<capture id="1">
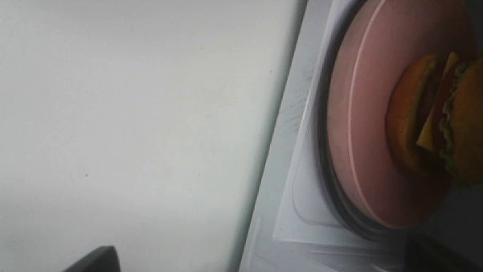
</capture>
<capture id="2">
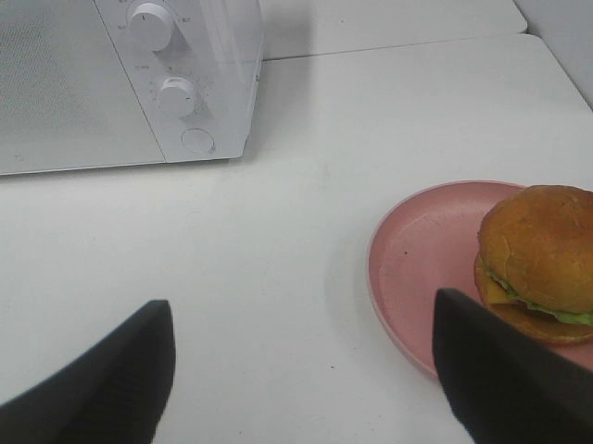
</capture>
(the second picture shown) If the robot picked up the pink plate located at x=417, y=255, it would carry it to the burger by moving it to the right in the frame.
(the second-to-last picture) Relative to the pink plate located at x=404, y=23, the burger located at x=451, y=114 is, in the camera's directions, 1 inch right, 3 inches down and 2 inches back.
